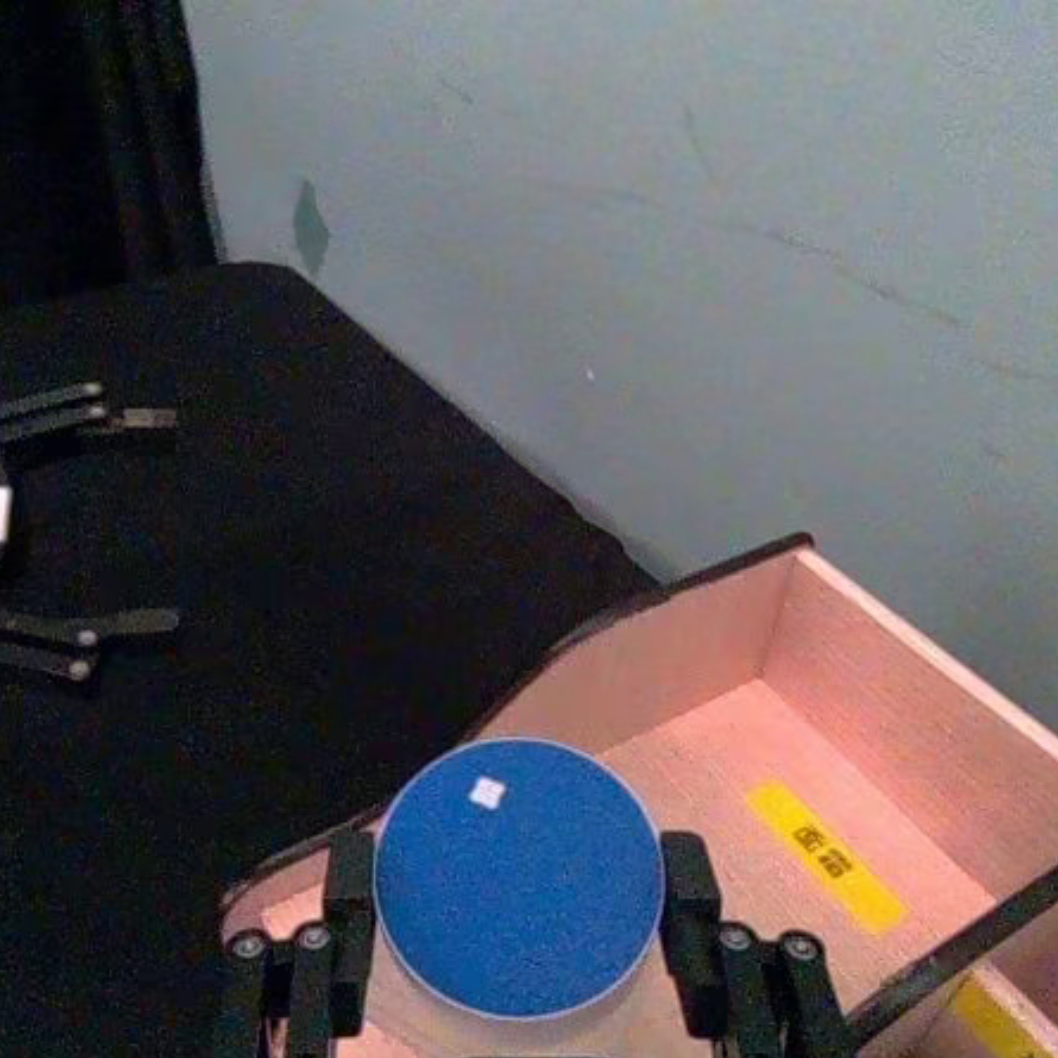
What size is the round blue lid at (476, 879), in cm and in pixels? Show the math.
Actual size ≈ 4.6 cm
Edges: (376, 879), (662, 879)
Size in pixels = 662 - 376 = 286 px
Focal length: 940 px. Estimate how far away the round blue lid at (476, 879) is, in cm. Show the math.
Depth = focal length * actual size / size in pixels = 940 * 4.6 / 286 = 15.1 cm
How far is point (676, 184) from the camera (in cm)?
37.6
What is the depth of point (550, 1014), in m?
0.142
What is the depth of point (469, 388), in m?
0.587
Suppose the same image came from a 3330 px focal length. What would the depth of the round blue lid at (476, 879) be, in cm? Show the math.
Depth = focal length * actual size / size in pixels = 3330 * 4.6 / 286 = 53.6 cm
